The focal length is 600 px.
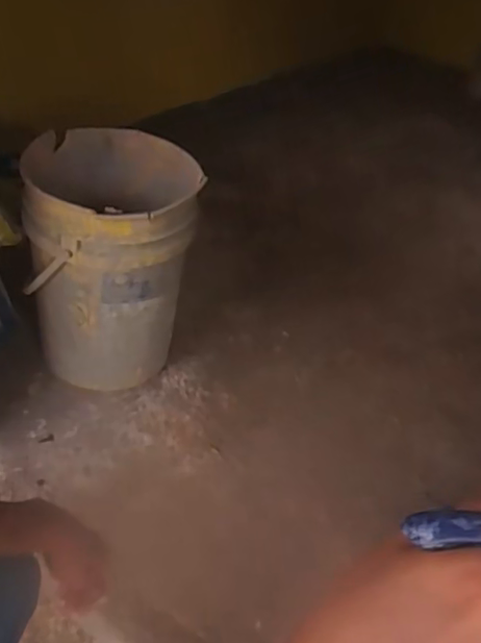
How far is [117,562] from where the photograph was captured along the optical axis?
34.08 inches

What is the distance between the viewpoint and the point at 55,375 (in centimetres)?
111.9

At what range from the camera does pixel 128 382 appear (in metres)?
1.14

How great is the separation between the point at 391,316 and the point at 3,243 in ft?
3.08

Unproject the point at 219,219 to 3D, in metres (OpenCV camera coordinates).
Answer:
(-0.064, -0.296, 1.754)

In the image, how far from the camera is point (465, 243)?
6.421 feet

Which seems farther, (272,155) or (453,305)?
(272,155)

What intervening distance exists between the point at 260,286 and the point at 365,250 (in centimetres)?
44.1

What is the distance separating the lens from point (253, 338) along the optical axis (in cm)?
135.0

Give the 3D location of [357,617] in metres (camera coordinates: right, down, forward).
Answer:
(0.050, 0.127, 0.255)

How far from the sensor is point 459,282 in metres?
1.76

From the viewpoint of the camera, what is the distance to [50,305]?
1.02 m

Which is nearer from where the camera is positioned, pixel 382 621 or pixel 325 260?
pixel 382 621

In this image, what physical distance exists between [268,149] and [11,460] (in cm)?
151.6

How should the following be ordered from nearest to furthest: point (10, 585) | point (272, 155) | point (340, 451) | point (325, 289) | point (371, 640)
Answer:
point (371, 640) < point (10, 585) < point (340, 451) < point (325, 289) < point (272, 155)

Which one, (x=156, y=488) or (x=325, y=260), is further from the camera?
(x=325, y=260)

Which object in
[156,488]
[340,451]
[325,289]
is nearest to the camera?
[156,488]

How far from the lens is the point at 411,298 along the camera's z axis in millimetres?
1629

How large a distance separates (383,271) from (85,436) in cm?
104.2

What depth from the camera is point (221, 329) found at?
4.368 ft

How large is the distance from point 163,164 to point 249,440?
539 mm

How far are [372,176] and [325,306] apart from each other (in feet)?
2.72

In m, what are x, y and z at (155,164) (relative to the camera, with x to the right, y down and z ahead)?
(-0.160, -0.292, 1.120)
